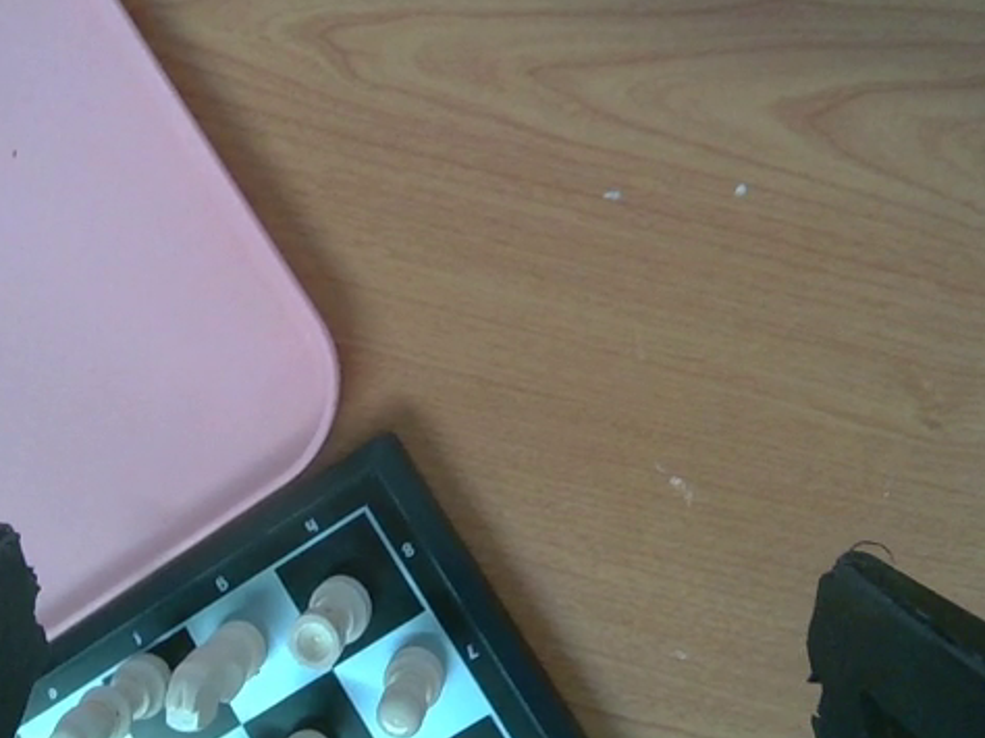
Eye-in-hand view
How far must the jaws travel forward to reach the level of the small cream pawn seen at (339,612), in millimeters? 80 mm
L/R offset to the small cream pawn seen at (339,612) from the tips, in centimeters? Left: 2.3 cm
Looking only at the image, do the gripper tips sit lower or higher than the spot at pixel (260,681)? Higher
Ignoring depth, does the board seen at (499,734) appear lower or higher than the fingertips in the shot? Lower
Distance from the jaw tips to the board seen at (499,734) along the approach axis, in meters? 0.073 m
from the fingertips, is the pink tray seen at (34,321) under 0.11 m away No
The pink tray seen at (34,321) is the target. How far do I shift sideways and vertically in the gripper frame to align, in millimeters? Left: 129 mm / down: 49 mm
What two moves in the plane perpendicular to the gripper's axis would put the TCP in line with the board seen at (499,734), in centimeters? Right: 1.9 cm / down: 12.7 cm
